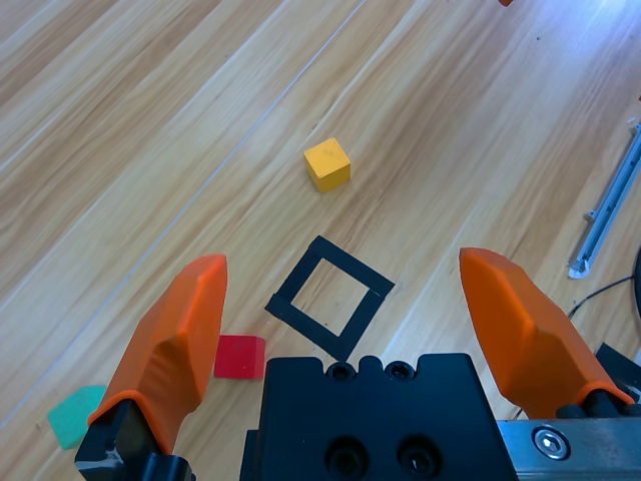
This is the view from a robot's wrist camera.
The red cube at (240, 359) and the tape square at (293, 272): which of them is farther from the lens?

The tape square.

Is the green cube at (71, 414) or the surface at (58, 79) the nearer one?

The green cube at (71, 414).

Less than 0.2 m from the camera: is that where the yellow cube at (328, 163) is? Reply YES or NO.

NO.

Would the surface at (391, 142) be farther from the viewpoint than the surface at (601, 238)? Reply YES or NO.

YES.

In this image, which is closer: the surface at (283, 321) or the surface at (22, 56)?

The surface at (283, 321).

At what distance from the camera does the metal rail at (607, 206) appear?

0.427 m.

